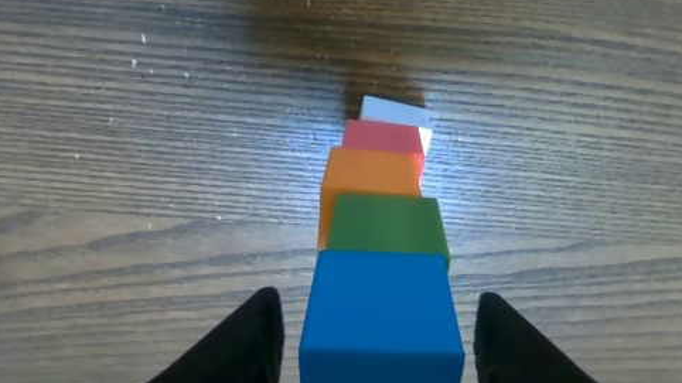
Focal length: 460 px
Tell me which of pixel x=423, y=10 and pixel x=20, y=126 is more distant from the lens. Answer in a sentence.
Measured from the camera, the farther of pixel x=423, y=10 and pixel x=20, y=126 is pixel x=20, y=126.
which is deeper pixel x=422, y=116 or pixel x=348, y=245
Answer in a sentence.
Of pixel x=422, y=116 and pixel x=348, y=245, the one sitting further away is pixel x=422, y=116.
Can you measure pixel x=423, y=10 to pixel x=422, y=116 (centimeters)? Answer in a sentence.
The distance from pixel x=423, y=10 to pixel x=422, y=116 is 4.1 cm.
